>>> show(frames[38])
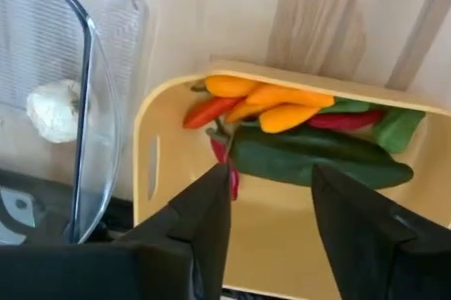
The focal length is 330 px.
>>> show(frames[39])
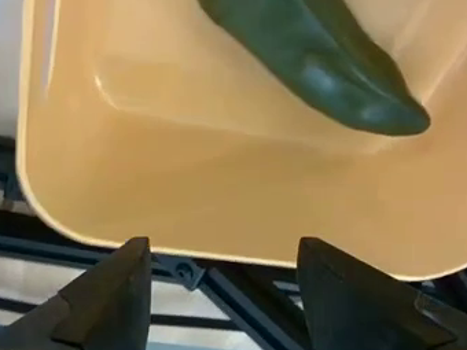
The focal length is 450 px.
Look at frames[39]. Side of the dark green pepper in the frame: right.
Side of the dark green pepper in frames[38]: right.
